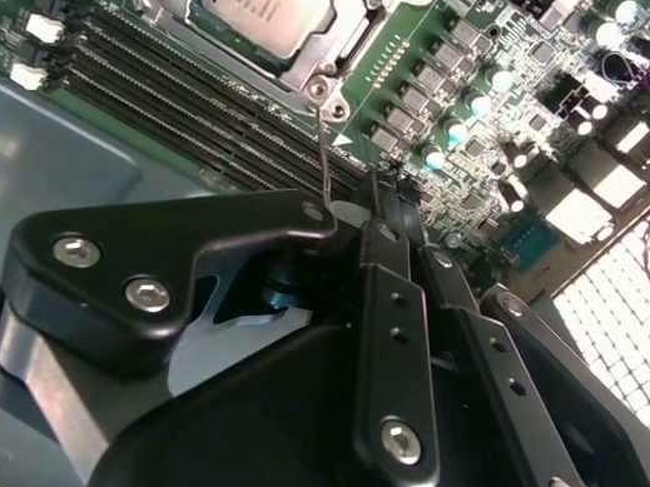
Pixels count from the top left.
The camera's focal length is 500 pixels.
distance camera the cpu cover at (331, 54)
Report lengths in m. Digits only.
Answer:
0.186
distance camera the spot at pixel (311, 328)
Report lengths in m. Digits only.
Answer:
0.089
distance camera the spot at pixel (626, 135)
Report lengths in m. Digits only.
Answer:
0.192
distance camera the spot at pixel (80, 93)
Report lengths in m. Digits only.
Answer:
0.203
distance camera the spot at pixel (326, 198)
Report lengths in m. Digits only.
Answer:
0.133
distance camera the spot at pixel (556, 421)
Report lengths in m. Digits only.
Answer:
0.095
